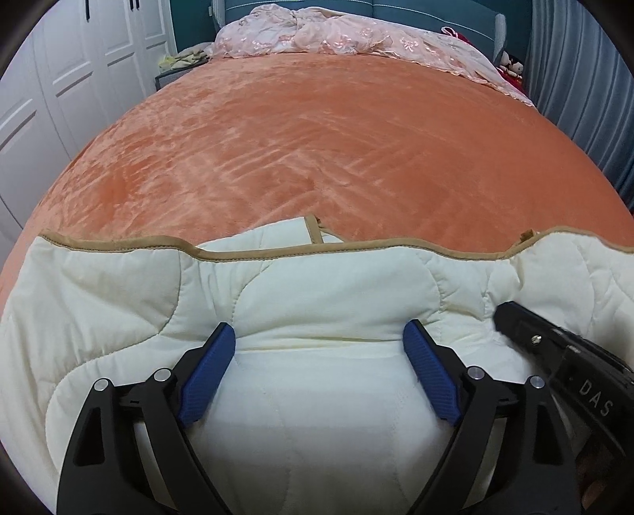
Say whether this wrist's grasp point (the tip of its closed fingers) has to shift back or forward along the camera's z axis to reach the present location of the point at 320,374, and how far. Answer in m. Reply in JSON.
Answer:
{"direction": "back", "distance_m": 0.032}

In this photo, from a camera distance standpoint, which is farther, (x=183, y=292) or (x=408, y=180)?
(x=408, y=180)

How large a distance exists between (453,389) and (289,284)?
8.5cm

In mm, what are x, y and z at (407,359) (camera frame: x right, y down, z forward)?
(43, 47, 103)

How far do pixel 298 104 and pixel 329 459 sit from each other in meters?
0.403

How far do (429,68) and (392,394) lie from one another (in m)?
1.141

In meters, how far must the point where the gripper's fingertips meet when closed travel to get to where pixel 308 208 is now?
0.088

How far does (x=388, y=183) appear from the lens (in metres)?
0.203

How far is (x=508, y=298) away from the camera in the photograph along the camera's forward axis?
120 mm

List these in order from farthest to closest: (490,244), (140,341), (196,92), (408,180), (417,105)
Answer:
(196,92) > (417,105) > (408,180) > (490,244) > (140,341)

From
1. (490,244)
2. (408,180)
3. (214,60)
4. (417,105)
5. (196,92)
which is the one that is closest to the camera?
(490,244)

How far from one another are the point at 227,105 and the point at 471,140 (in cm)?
39.6

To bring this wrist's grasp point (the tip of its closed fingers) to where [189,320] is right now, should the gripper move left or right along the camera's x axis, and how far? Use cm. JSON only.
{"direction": "left", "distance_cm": 6.5}

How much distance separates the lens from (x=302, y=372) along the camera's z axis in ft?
0.325

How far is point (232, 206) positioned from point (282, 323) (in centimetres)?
11.1

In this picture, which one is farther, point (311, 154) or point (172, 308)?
point (311, 154)

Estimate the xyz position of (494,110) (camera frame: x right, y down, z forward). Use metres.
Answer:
(0.476, -0.396, 0.432)

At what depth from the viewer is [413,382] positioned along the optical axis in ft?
0.297

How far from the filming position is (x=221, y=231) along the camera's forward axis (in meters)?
0.165

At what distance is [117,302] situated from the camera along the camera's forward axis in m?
0.101

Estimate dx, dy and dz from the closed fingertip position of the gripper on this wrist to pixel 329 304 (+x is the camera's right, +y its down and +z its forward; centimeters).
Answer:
(0.6, -1.3, -1.7)

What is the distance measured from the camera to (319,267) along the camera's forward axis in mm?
118

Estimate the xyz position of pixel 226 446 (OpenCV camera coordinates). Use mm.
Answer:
(-35, 74, 70)

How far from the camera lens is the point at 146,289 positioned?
0.105m

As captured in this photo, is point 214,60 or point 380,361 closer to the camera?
point 380,361

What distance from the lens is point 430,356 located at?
0.084 m

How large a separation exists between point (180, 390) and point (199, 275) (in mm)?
66
